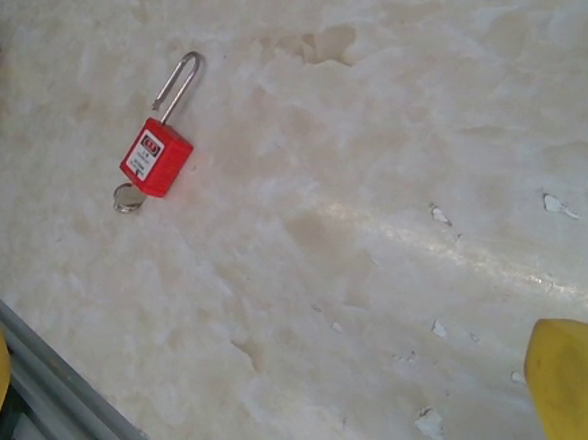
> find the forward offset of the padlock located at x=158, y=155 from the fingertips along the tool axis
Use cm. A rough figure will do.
26 centimetres
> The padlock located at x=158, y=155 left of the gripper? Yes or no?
yes
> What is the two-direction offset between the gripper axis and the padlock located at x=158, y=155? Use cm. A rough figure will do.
7 centimetres left, 10 centimetres down
